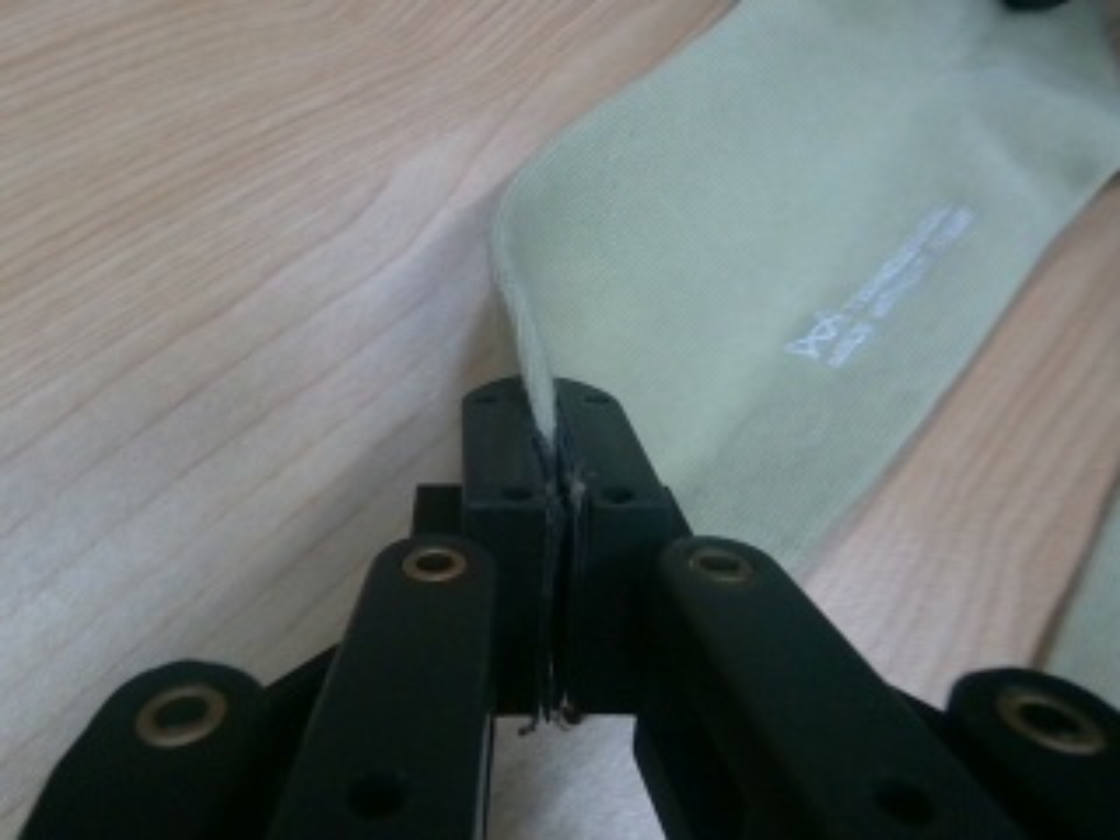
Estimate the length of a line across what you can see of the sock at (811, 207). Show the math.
Real size ~ 7.4 cm
Endpoints: (658, 70), (971, 351)
Size in the image = sqrt((971 - 658)**2 + (351 - 70)**2) = 421 px
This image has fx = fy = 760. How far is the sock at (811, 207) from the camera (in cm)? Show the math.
Depth = focal length * real size / size in the image = 760 * 7.4 / 421 = 13.4 cm
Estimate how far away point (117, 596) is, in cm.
10.0
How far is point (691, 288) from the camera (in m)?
0.119
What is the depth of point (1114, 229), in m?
0.155
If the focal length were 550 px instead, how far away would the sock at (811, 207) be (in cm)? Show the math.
Depth = focal length * real size / size in the image = 550 * 7.4 / 421 = 9.7 cm
